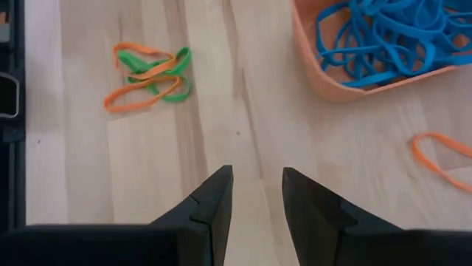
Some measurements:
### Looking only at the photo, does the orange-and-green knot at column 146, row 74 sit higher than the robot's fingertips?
Yes.

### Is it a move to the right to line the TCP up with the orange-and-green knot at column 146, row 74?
No.

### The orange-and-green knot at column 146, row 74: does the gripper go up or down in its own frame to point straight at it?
up

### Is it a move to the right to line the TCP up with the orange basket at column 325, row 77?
Yes.

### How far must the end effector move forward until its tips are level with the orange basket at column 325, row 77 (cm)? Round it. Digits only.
6

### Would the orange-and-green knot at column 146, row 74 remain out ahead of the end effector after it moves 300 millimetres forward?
No.

